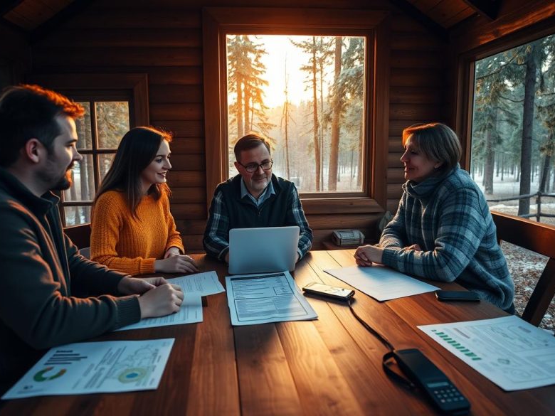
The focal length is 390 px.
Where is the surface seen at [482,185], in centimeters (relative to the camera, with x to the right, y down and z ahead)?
(387, -43, 747)

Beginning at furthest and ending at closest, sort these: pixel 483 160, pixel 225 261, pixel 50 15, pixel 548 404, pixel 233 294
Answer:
pixel 483 160
pixel 50 15
pixel 225 261
pixel 233 294
pixel 548 404

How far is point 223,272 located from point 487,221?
44.6 inches

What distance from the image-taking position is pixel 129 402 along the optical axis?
2.47ft

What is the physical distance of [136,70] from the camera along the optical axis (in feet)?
10.6

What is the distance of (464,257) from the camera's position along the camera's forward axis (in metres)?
1.54

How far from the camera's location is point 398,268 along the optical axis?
64.2 inches

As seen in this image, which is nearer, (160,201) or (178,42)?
(160,201)

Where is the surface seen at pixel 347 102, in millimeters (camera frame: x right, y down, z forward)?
(642, -966, 3618)

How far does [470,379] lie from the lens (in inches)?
32.8

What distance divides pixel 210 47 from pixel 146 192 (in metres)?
1.75

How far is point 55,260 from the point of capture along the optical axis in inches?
45.1

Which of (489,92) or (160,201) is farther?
(489,92)

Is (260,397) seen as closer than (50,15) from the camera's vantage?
Yes

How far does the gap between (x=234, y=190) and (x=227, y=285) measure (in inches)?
34.4

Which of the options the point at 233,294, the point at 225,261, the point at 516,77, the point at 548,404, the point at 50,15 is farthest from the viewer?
the point at 516,77

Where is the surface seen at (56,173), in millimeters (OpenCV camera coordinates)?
(-639, -99, 1134)

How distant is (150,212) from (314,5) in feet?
7.73

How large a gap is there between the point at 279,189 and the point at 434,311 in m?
1.25

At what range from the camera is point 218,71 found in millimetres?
3274

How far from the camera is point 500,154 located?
736cm

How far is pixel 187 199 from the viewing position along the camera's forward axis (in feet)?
11.3

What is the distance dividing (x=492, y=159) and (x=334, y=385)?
7.72 metres
